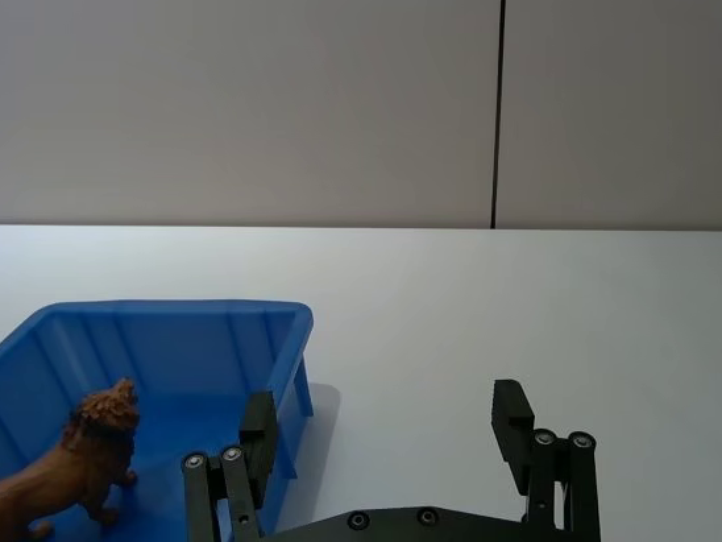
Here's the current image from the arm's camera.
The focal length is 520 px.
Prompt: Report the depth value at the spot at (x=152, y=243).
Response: About 55.4cm.

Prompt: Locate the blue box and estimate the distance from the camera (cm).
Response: (x=149, y=327), 32.2cm

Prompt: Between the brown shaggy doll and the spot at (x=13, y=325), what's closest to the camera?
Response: The brown shaggy doll.

